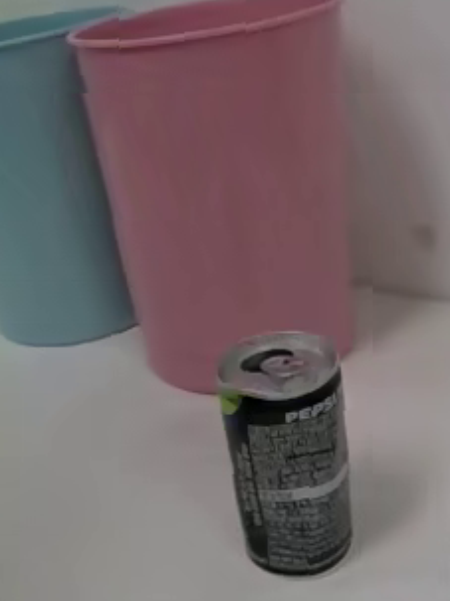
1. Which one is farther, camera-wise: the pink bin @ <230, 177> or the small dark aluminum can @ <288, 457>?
My answer is the pink bin.
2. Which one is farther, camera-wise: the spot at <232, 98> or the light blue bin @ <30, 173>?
My answer is the light blue bin @ <30, 173>.
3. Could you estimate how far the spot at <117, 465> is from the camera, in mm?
That's 447 millimeters.
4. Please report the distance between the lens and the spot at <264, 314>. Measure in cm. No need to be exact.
Close to 48 centimeters.
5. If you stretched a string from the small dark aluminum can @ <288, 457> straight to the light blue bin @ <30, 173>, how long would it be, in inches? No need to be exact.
That's roughly 12 inches.
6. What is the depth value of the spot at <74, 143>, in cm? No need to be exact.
Roughly 53 centimeters.
